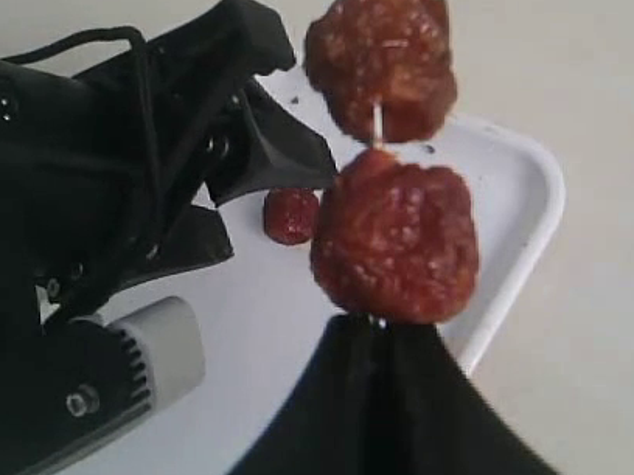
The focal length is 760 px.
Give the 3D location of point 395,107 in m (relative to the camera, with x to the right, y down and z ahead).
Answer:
(0.012, -0.019, 0.112)

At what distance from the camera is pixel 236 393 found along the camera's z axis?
318mm

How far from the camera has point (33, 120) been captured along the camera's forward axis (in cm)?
19.9

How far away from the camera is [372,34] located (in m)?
0.111

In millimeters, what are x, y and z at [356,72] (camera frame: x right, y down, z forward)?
(6, -24, 111)

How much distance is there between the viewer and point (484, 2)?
35.6 cm

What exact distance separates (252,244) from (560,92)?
0.493 feet

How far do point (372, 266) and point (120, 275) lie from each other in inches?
5.09

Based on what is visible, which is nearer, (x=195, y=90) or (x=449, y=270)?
(x=449, y=270)

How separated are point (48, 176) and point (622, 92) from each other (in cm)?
22.5

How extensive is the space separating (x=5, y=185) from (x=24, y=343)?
3.9cm

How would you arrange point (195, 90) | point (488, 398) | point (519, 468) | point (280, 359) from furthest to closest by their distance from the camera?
point (280, 359)
point (488, 398)
point (195, 90)
point (519, 468)

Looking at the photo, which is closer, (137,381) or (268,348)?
(137,381)

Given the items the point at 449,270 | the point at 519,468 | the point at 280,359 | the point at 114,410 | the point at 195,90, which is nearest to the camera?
the point at 519,468

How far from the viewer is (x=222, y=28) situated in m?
0.212

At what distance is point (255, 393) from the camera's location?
12.39 inches

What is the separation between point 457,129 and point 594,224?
0.235 ft

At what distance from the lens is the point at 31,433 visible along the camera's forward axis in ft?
0.651

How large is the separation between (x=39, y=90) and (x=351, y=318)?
12.7cm

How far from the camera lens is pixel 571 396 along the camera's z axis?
267 millimetres

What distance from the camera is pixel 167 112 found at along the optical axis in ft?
0.710

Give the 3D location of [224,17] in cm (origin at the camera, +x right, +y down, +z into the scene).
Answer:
(-2.6, -6.2, 21.2)

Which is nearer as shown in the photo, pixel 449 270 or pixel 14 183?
pixel 449 270
